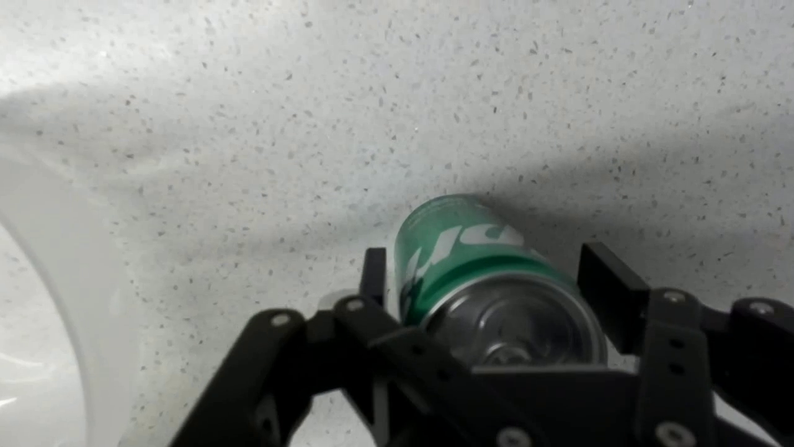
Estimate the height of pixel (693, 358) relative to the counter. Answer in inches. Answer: 5.3 inches
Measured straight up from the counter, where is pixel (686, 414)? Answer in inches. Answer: 5.9 inches
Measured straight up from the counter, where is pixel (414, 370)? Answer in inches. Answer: 5.4 inches
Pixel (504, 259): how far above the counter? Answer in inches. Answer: 3.4 inches
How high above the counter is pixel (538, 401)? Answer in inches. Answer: 5.4 inches
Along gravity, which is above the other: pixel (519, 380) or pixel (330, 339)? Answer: pixel (519, 380)
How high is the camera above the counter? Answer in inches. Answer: 8.3 inches
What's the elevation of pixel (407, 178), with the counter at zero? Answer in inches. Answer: 0.0 inches
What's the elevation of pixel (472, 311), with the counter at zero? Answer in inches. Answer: 3.7 inches
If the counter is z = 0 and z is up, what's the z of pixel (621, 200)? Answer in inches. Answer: 0.0 inches
